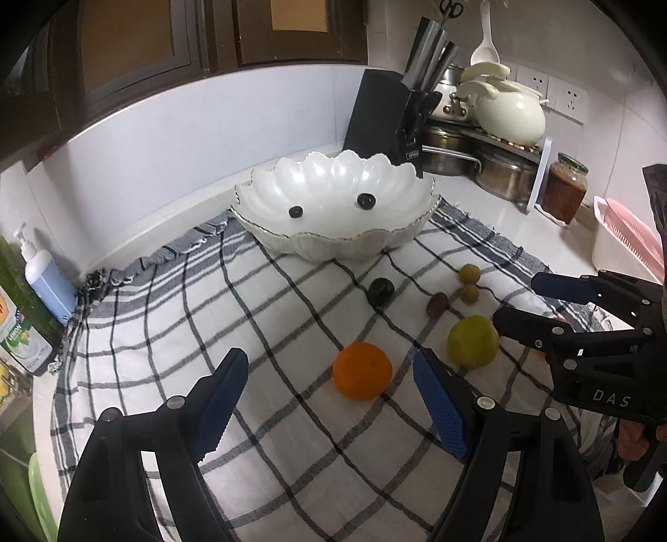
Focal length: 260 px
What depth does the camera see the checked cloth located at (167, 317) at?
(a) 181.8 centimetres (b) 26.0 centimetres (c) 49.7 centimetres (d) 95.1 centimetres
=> b
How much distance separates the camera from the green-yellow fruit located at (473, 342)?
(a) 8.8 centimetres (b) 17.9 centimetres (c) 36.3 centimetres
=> b
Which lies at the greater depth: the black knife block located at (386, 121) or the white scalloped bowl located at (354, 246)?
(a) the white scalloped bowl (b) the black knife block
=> b
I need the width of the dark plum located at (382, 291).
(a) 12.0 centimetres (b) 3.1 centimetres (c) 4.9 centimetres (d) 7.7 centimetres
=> b
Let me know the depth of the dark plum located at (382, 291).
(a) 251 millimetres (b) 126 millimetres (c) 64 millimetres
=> a
